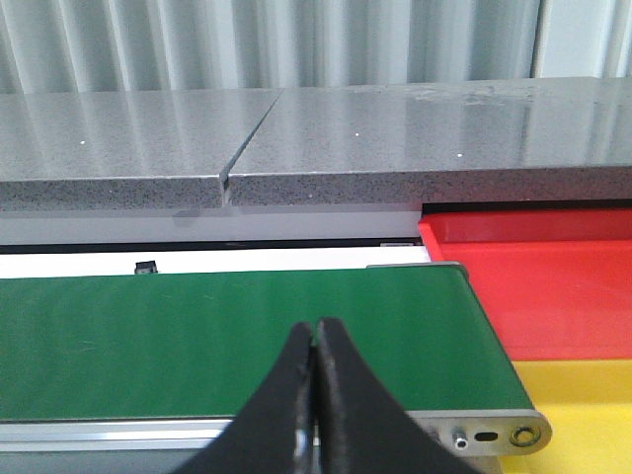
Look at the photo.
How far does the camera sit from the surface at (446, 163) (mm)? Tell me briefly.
Approximately 539 mm.
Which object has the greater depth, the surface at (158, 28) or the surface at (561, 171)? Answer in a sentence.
The surface at (158, 28) is more distant.
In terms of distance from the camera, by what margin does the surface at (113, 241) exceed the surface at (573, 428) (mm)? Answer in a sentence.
The surface at (113, 241) is 265 mm farther back.
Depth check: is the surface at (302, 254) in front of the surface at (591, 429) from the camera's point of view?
No
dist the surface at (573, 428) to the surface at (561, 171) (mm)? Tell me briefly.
Around 283 mm, point to point.
